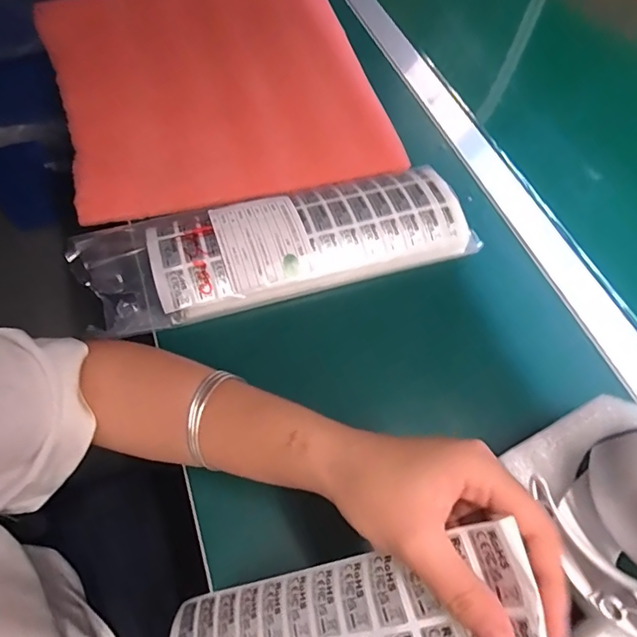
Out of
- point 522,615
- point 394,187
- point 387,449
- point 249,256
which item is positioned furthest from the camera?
point 394,187

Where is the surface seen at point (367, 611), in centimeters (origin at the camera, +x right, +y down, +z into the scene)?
(2.4, 14.5, 23.3)

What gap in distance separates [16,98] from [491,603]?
127.8cm

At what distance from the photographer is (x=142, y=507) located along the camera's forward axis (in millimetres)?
536

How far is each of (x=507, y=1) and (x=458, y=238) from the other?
1019 mm

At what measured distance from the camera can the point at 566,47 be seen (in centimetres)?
101.2

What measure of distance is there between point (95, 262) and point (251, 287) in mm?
134

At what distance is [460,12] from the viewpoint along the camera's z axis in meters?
1.176

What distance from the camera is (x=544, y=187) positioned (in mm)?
1226

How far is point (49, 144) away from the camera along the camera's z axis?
1.182m

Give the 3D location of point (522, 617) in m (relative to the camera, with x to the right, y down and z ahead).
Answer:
(0.084, 0.123, 0.194)

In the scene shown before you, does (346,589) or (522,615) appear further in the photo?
(346,589)

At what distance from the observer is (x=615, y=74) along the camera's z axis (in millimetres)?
987

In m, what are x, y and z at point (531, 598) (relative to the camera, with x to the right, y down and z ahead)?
(0.088, 0.115, 0.194)

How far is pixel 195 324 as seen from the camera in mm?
397

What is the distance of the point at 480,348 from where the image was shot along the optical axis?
1.437ft

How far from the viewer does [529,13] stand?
99.5 cm

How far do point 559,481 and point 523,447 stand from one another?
28mm

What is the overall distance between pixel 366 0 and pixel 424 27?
1.670ft

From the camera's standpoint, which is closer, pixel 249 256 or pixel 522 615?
pixel 522 615

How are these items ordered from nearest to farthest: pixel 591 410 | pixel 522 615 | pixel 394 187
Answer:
pixel 522 615
pixel 591 410
pixel 394 187

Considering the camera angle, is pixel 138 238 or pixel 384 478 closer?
pixel 384 478

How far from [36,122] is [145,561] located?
3.502 feet
